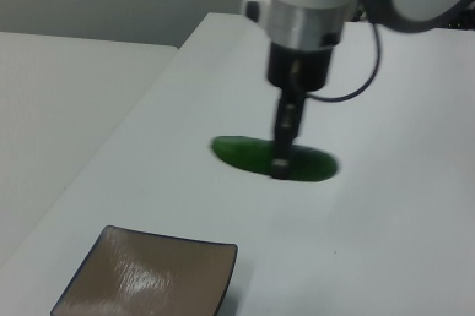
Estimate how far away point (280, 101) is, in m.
0.906
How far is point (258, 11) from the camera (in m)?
0.878
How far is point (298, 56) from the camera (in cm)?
87.8
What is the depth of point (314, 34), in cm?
82.6
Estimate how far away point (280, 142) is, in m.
0.891
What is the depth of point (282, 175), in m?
0.945
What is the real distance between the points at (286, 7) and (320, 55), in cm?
7.3
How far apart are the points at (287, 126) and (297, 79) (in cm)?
5.6
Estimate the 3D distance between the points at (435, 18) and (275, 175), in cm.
29.0
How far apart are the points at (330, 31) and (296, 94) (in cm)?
8.4
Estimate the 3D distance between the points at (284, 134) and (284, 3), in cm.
14.9
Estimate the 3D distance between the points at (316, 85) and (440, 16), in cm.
17.7
